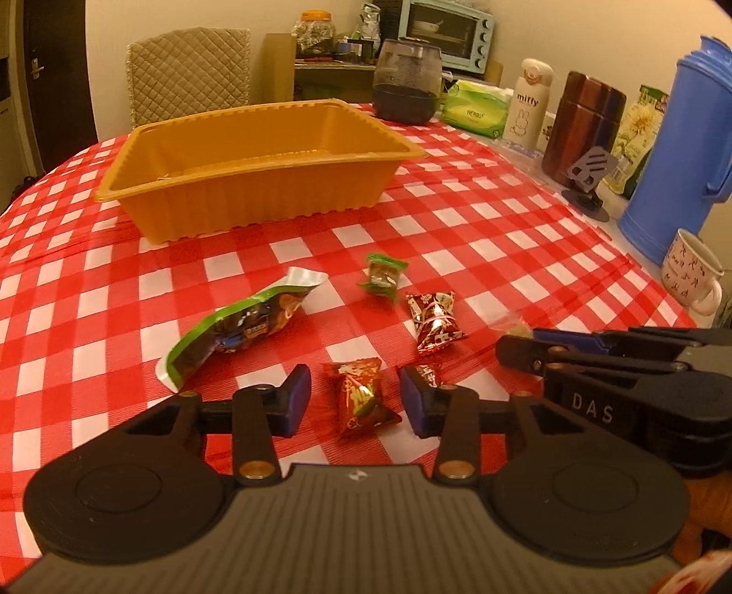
Question: The long green snack pack at column 238, row 327 and the quilted chair at column 190, row 69: which one is nearer to the camera?
Answer: The long green snack pack.

Question: is the dark jar at column 407, row 82 more distant from the lens than the red-wrapped candy at column 362, row 398
(yes/no)
Answer: Yes.

Question: Which would the camera see as farther away: the surface at column 460, row 380 or the green candy at column 382, row 277?
Answer: The green candy at column 382, row 277.

Question: Camera-wise, the surface at column 331, row 568 or the empty orange tray at column 256, row 201, which is closer?
Answer: The surface at column 331, row 568.

Question: Do you think the surface at column 355, row 98 or the surface at column 148, row 153 is closer to the camera?
Answer: The surface at column 148, row 153.

